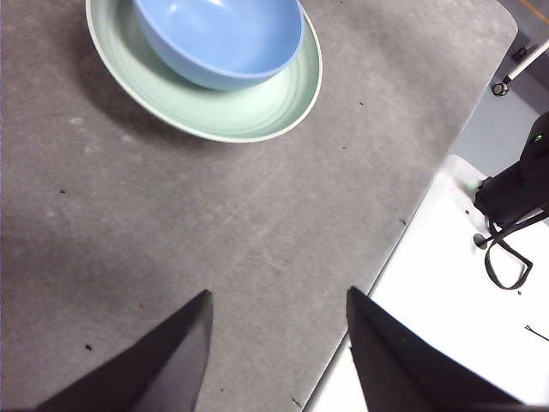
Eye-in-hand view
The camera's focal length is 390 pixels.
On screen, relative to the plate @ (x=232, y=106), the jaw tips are lower.
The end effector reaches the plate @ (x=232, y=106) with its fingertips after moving 2.0 inches to the left, 1.0 inches up and 12.1 inches forward.
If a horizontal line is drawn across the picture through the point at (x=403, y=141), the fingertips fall below it.
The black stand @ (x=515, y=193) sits 16.1 inches from the gripper's fingertips.
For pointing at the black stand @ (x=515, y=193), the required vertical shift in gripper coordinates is down.
